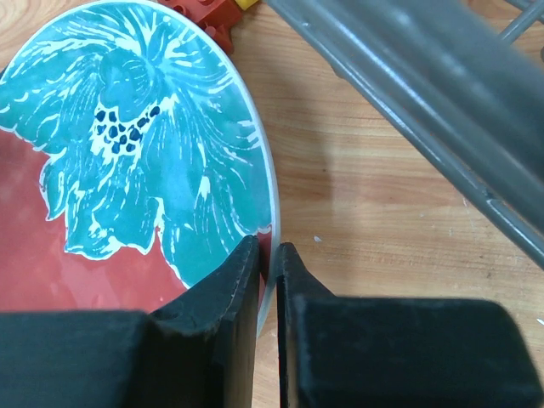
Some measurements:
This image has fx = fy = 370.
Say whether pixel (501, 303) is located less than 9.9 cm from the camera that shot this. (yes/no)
no

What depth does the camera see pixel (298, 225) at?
approximately 19.2 cm

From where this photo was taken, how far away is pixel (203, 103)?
approximately 16.8 cm

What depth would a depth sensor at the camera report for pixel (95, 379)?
approximately 3.1 cm

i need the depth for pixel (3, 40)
approximately 25.8 cm

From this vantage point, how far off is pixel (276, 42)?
approximately 19.3 cm

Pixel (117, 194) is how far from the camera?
approximately 20.1 cm

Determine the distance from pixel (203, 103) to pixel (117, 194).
approximately 7.4 cm

